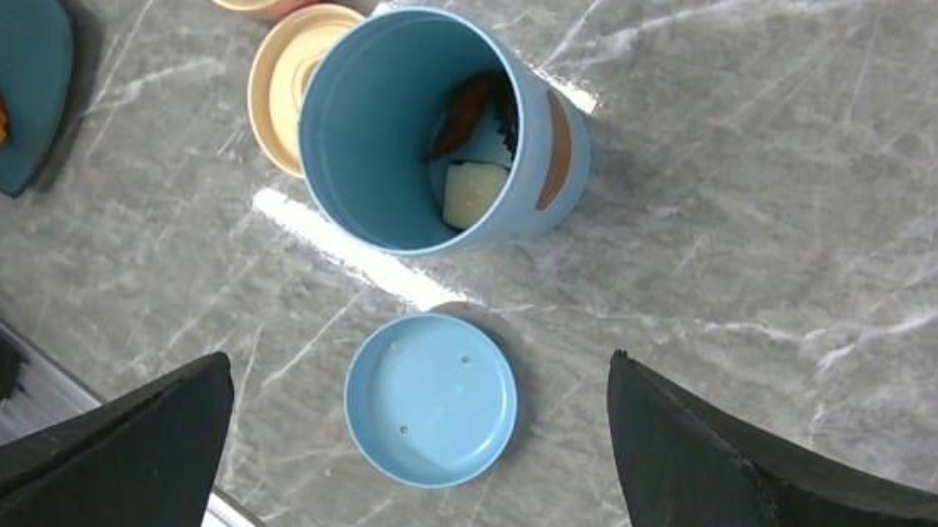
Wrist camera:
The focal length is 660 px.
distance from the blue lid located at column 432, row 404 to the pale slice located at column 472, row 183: 15.0 centimetres
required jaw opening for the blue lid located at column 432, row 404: 11.3 centimetres
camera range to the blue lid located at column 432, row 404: 44.4 centimetres
